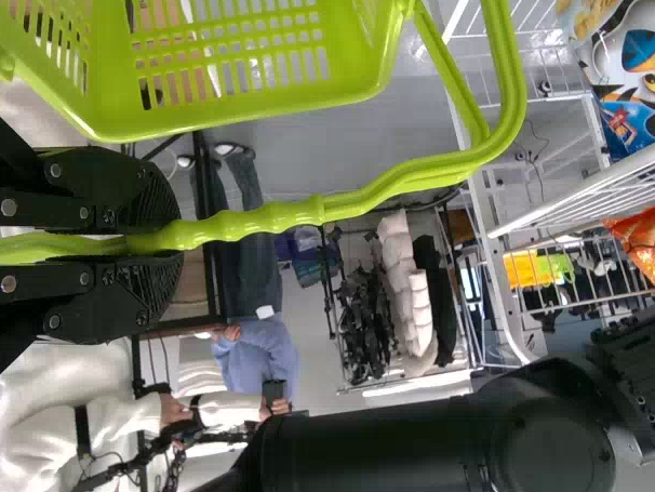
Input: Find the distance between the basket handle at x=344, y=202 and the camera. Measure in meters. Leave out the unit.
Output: 0.204
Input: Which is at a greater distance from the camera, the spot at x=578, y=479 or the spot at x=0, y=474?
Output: spot at x=0, y=474
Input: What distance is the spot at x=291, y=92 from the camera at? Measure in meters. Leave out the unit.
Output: 0.348
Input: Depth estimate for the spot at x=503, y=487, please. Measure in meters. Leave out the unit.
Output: 0.255
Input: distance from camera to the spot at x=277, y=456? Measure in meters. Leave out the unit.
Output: 0.297
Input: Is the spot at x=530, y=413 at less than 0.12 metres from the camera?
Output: No
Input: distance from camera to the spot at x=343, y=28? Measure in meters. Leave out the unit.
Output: 0.342
